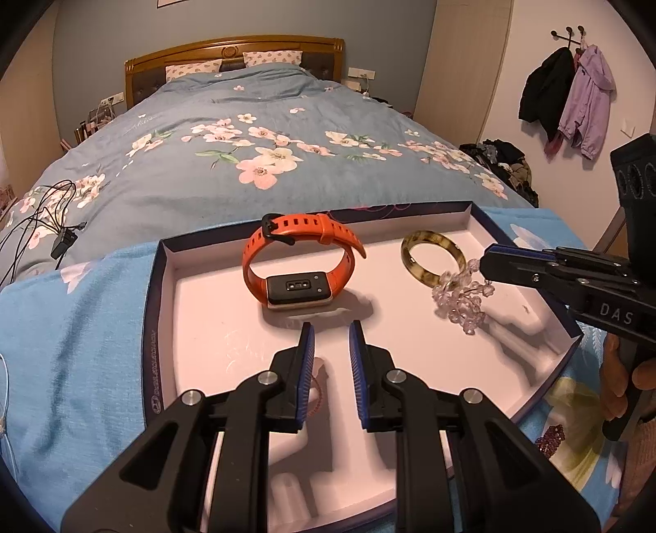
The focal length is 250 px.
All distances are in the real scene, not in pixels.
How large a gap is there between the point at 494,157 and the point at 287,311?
1.65 m

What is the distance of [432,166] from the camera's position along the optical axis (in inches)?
23.45

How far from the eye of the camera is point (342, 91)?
4.230 feet

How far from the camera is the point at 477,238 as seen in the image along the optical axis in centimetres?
24.2

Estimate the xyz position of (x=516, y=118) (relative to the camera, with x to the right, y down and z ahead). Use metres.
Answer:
(1.262, -0.995, 1.143)

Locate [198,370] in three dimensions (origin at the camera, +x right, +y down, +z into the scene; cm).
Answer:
(-7.6, 6.1, 12.2)

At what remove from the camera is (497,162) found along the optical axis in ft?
4.00

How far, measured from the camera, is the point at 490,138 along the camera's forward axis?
55.89 inches

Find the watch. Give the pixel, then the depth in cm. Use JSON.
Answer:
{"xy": [301, 262], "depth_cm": 18.9}

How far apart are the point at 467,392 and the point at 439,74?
2.55 meters

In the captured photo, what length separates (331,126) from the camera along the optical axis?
0.77 m

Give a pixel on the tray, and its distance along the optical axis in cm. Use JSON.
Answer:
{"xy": [213, 328], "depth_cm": 14.3}

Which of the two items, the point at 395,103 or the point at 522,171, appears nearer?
the point at 522,171

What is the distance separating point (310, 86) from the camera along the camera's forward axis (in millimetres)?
1314

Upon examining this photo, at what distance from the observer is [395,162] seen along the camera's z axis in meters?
0.56

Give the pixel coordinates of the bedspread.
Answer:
(254, 135)

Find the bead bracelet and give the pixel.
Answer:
[461,301]

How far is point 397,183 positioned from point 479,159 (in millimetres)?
1305

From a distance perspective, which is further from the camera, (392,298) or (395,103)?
(395,103)

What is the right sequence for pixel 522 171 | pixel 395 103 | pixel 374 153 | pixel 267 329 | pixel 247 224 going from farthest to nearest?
pixel 395 103 → pixel 522 171 → pixel 374 153 → pixel 247 224 → pixel 267 329

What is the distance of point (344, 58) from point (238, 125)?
1.77 metres
